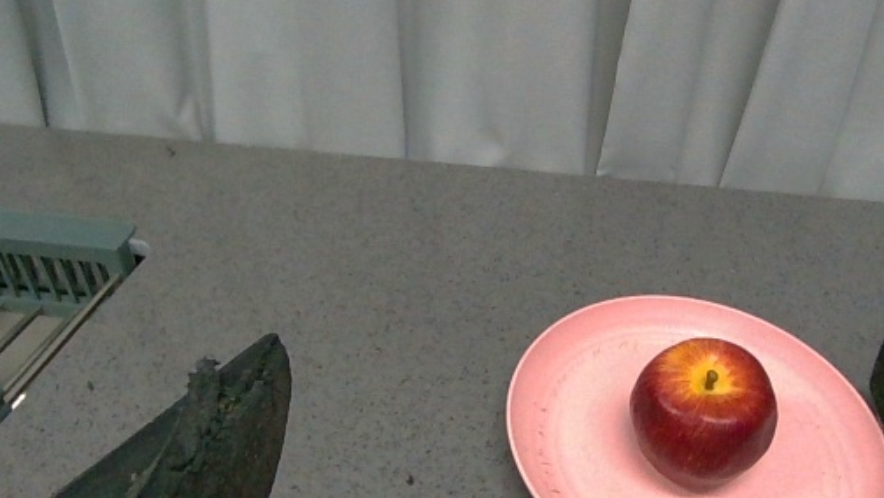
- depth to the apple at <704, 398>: 37.9 centimeters
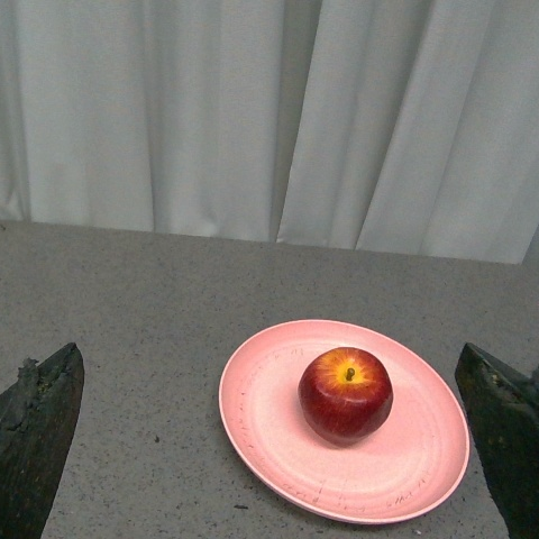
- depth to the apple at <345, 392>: 37.3 centimeters
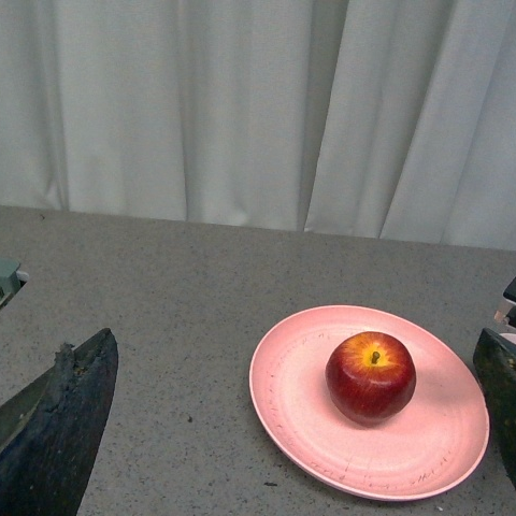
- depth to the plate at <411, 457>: 38.1 centimeters
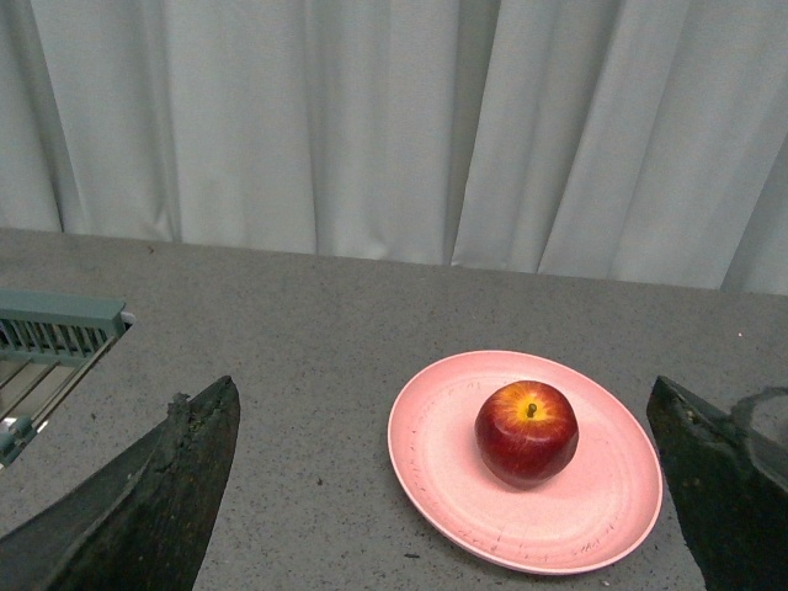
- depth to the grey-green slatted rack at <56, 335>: 61.5 centimeters
